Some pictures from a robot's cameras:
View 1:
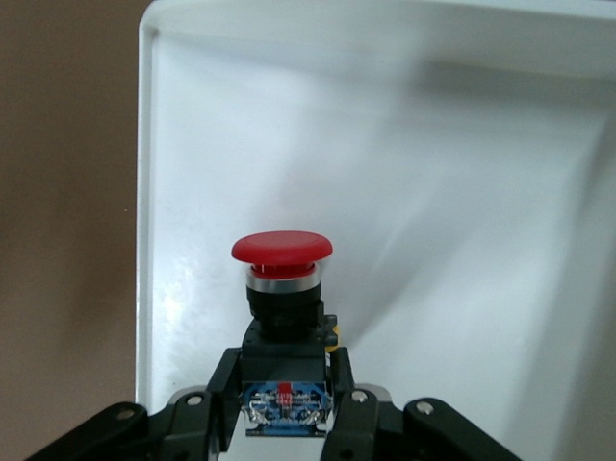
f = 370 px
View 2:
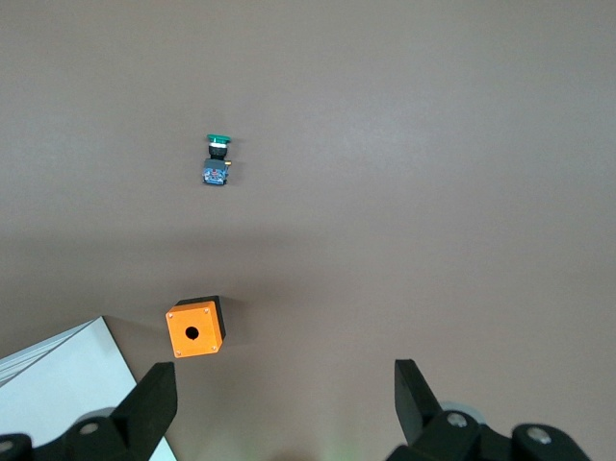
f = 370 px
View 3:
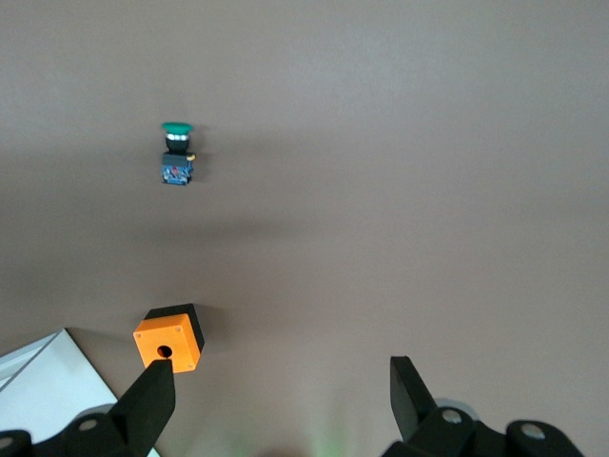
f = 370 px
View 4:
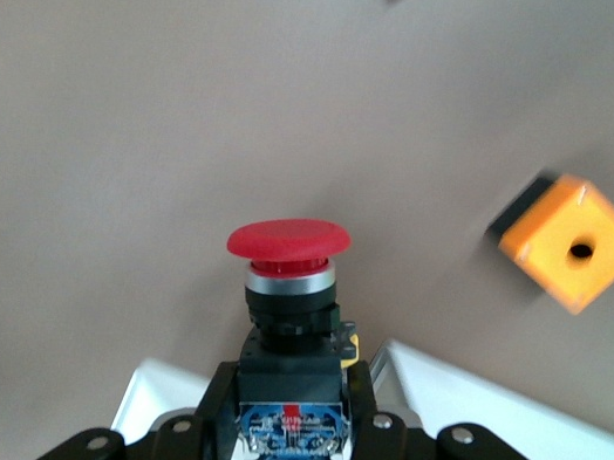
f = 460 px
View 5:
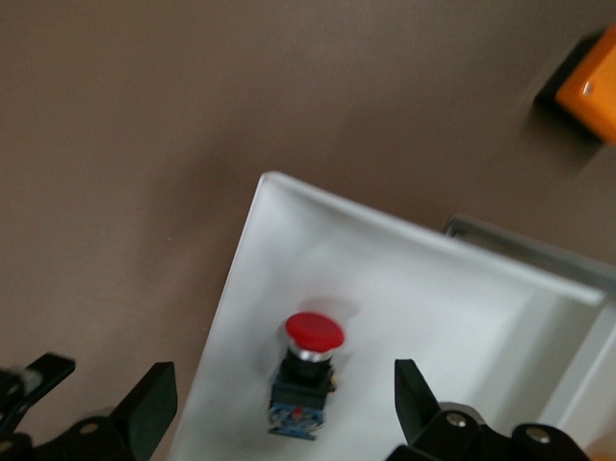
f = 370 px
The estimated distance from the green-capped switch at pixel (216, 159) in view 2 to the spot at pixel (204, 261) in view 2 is 178 millimeters.
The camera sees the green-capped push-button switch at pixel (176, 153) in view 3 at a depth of 484 millimeters.
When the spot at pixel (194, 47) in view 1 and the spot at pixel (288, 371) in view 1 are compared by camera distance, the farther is the spot at pixel (194, 47) in view 1.
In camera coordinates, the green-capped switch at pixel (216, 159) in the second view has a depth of 600 millimeters.
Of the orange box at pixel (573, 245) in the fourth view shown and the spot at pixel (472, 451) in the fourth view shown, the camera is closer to the spot at pixel (472, 451) in the fourth view shown.
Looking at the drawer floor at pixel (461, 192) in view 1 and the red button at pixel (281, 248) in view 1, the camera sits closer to the red button.
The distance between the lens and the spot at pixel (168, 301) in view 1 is 203 millimeters.
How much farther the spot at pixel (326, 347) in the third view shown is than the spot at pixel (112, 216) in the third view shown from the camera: 81 millimeters.
